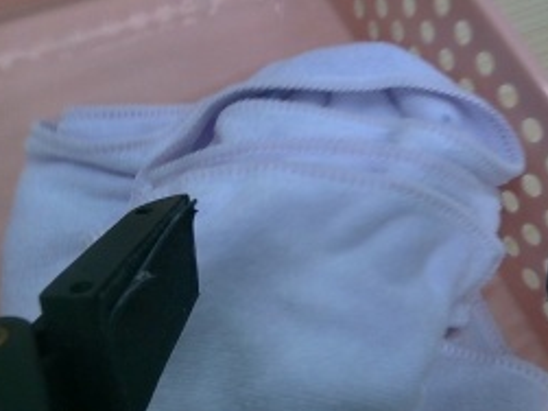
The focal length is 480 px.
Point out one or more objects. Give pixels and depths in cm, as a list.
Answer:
- lilac cloth [324,256]: 16.7 cm

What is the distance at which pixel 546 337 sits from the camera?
0.19 metres

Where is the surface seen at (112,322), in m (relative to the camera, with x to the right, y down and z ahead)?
(-0.022, 0.016, 0.068)

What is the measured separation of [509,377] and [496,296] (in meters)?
0.04

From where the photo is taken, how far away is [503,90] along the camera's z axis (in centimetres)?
16.5

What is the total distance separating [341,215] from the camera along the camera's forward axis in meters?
0.17

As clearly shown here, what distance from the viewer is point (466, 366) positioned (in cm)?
17.5

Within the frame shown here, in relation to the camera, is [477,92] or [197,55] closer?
[477,92]

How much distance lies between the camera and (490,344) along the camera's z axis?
197mm

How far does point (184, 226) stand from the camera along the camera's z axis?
0.304ft

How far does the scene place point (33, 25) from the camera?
24.5 cm

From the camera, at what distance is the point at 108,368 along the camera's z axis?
6.8cm

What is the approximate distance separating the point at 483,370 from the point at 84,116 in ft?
0.65

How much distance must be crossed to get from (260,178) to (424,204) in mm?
60

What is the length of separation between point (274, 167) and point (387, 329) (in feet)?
0.23

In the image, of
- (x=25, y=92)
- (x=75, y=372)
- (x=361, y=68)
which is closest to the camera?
(x=75, y=372)

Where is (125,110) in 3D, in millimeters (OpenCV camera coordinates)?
(-66, -43, 221)

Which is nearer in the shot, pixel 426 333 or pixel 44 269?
pixel 426 333
